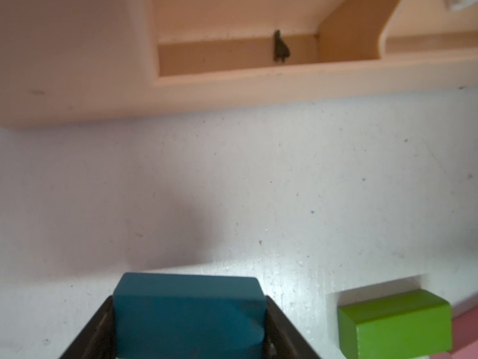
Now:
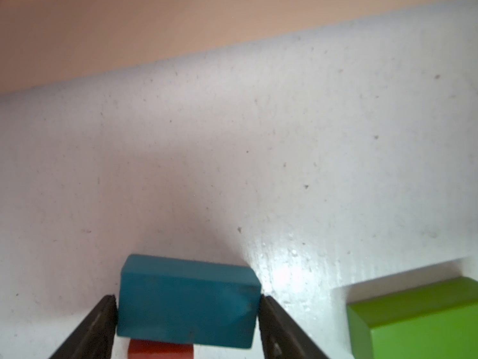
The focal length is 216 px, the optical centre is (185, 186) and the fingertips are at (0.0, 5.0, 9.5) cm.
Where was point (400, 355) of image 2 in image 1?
[377, 347]
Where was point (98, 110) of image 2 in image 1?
[160, 140]
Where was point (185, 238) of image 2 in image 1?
[217, 246]
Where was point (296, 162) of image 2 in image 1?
[306, 193]
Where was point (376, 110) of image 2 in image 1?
[364, 160]
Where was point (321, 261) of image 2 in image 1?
[320, 271]
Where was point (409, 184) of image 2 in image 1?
[385, 216]
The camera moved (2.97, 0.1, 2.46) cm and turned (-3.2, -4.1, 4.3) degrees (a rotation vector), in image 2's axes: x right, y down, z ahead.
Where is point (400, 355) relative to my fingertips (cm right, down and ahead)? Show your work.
Match in image 1: (377, 347)
Lens distortion: small, but non-square pixels can throw off triangulation
Depth ~ 9.4 cm
Right of the camera ~ 9.4 cm
Down from the camera ~ 6.9 cm
Offset = (right, down, depth) - fingertips = (9.4, 6.9, 9.4) - (0.0, 5.0, 9.5) = (9.4, 1.9, -0.1) cm
Would closing now pinch that exact spot? no
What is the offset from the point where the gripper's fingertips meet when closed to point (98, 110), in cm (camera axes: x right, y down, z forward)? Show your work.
Match in image 1: (160, 140)
Lens distortion: small
With the camera's turn undone = (160, 140) rotated by (3.2, 4.1, -4.3) degrees = (171, 129)
Disparity in x = 171 - 98 = 73 px
Pixels from centre = 171 - 185 = -14 px
Depth = (focal length * move right - pixels from centre * move ahead) / disparity = (216 * 2.97 - (-14) * 2.46) / 73 = (641.52 - (-34.44)) / 73 = 675.96 / 73 = 9.3 cm
Right of the camera ~ -3.7 cm
Down from the camera ~ -3.1 cm
Offset = (right, down, depth) - fingertips = (-3.7, -3.1, 9.3) - (0.0, 5.0, 9.5) = (-3.7, -8.1, -0.2) cm
Would closing now pinch that exact spot? no
